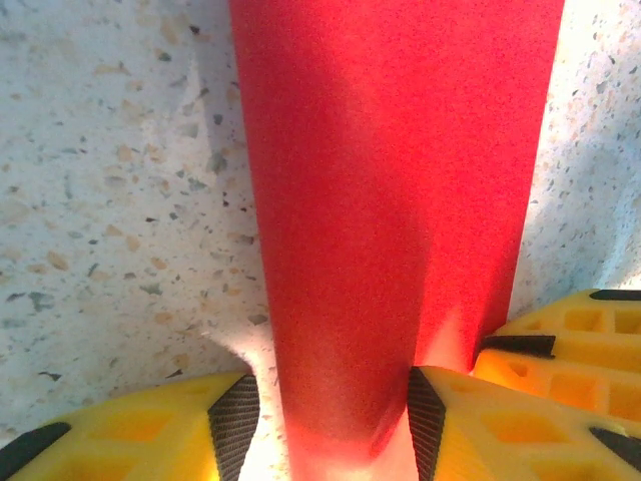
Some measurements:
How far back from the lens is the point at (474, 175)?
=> 0.096 metres
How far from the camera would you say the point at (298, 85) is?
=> 0.065 metres
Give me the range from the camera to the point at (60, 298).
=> 0.065 metres
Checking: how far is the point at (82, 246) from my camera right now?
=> 0.063 metres
